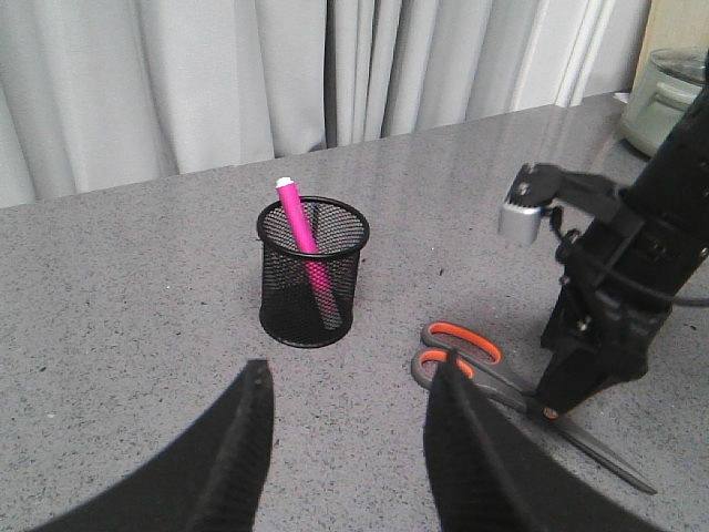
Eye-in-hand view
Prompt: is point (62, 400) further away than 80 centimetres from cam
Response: No

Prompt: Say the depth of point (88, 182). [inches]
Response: 23.3

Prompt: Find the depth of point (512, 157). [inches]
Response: 31.9

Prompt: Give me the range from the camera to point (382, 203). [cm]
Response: 65.8

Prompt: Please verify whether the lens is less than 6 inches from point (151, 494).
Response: Yes

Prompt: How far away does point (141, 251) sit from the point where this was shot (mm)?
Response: 526

